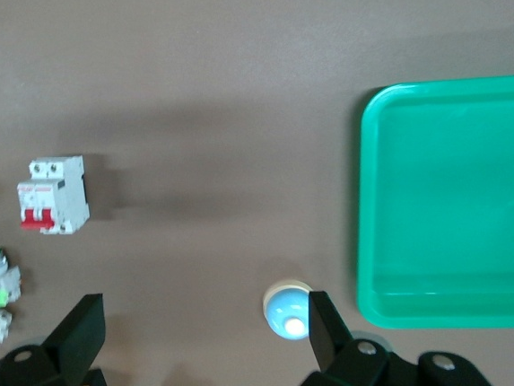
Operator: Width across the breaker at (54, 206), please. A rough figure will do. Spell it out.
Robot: Seven centimetres.
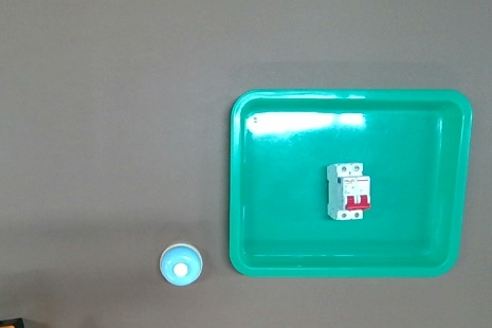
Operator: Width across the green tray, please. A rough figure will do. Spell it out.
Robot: Thirty-three centimetres.
